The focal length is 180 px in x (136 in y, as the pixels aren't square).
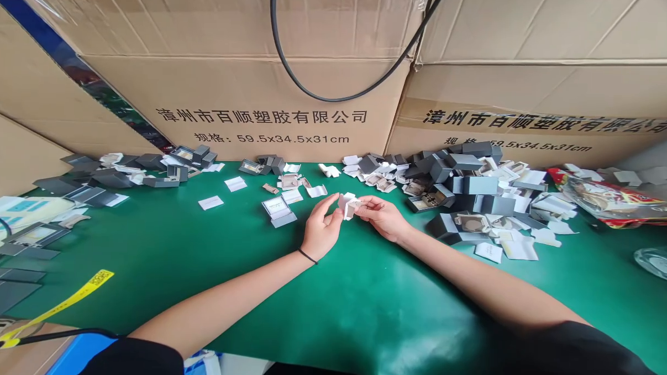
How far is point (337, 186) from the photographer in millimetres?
484

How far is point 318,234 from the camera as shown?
11.59 inches

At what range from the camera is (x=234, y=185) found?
0.47 metres

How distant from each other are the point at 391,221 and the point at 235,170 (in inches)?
18.13

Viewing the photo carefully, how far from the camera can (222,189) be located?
462 mm

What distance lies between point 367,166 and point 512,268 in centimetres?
38.6

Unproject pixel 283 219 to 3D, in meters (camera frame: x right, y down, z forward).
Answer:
(-0.095, 0.082, 0.342)

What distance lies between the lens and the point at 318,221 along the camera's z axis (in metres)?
0.31

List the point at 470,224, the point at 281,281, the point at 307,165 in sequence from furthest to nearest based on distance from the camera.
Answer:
1. the point at 307,165
2. the point at 470,224
3. the point at 281,281

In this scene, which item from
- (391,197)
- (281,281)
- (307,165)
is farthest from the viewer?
(307,165)

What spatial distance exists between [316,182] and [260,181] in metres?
0.15

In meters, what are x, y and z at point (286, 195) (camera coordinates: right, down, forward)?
(-0.115, 0.025, 0.440)

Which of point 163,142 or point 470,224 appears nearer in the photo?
point 470,224

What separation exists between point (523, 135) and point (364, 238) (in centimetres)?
47.2

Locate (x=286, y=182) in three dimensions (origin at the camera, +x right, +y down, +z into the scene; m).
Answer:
(-0.120, -0.019, 0.461)

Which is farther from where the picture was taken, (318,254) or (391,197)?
(391,197)

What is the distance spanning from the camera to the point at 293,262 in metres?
0.29

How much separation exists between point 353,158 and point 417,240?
12.22 inches

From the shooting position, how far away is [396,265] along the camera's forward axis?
31.1 cm

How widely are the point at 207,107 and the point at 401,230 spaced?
50.7 cm

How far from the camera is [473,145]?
1.253ft

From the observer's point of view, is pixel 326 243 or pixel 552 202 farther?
pixel 552 202

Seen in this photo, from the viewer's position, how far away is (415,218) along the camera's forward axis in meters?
0.40
